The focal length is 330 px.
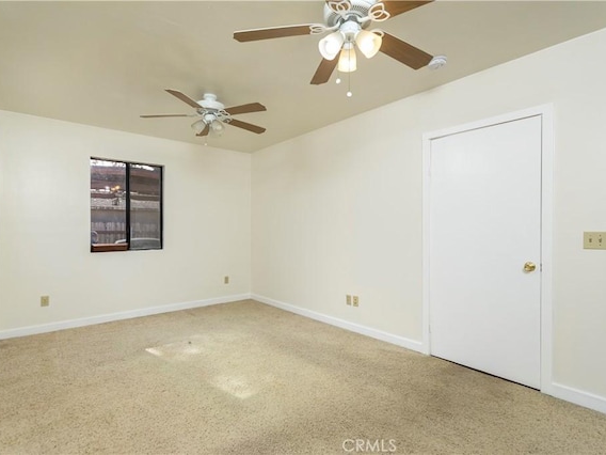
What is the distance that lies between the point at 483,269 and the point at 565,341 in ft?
2.33

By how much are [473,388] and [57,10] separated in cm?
379

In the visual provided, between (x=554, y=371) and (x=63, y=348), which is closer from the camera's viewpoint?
(x=554, y=371)

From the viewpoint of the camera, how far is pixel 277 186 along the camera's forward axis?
5.03 meters

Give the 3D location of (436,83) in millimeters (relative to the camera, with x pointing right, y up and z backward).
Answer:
(1210, 1301, -3020)

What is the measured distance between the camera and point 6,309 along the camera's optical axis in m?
3.51

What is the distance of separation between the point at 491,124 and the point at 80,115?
422 centimetres

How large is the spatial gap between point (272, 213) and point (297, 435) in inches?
140

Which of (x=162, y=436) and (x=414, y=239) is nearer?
(x=162, y=436)

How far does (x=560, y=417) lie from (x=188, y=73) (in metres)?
3.65

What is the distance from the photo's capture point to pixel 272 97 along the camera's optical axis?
10.6 ft

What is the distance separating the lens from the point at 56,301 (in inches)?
150

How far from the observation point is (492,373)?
275 centimetres

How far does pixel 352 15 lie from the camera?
67.7 inches

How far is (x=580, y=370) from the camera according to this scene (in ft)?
7.61

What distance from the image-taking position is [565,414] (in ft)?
7.19

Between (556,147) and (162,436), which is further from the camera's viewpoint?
(556,147)

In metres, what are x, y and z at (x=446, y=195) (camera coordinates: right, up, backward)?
(1.31, 0.29, -3.05)

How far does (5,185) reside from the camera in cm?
351

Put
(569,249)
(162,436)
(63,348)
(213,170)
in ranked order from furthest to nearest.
(213,170) > (63,348) > (569,249) > (162,436)

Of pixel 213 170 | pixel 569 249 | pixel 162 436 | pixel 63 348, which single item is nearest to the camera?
pixel 162 436

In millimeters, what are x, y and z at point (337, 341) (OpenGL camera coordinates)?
(367, -1212, -3527)

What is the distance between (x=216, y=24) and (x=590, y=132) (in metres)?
2.61
